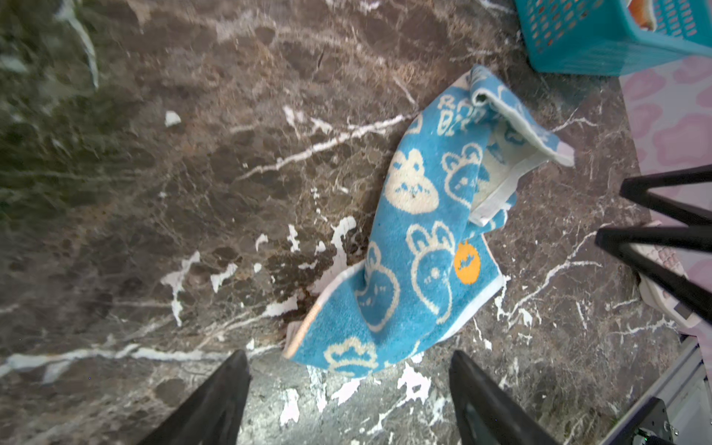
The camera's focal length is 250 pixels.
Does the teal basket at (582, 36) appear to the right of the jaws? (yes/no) Yes.
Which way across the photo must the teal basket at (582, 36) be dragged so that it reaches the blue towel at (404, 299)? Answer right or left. Left.
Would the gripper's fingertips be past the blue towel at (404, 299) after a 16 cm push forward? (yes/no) Yes.
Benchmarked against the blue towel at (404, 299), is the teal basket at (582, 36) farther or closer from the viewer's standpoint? Farther.
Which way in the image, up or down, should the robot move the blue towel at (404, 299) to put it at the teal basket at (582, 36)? Up.
